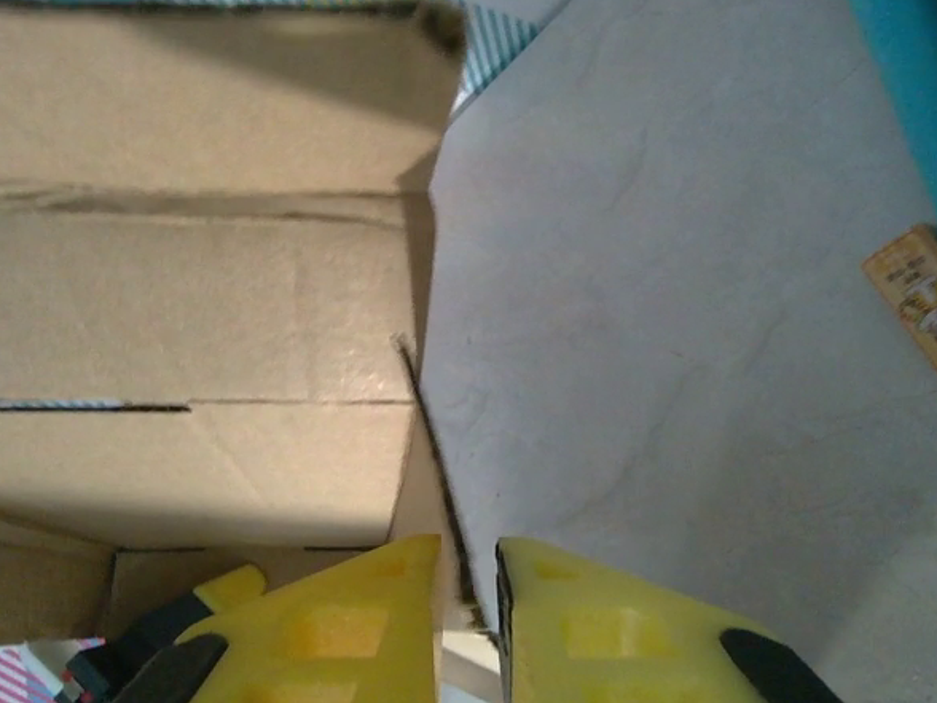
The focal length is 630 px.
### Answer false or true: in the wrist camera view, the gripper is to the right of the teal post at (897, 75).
false

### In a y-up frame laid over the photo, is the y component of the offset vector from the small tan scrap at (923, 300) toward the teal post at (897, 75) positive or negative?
positive

